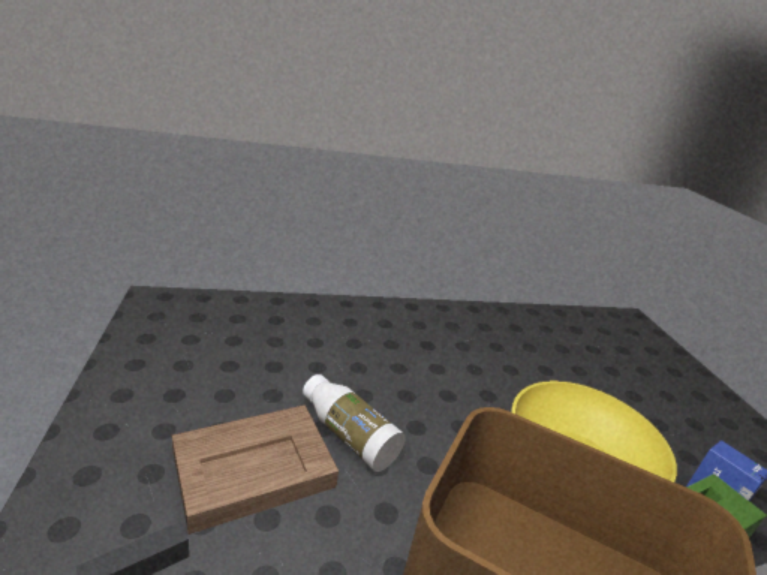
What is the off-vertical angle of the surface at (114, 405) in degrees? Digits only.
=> 90
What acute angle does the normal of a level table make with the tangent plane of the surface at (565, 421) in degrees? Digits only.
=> 56
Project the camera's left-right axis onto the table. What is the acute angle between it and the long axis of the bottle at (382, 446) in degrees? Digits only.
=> 45
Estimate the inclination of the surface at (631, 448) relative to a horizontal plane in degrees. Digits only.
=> 42
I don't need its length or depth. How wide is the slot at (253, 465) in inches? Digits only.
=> 1.9
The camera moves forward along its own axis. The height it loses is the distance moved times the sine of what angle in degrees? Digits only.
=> 28
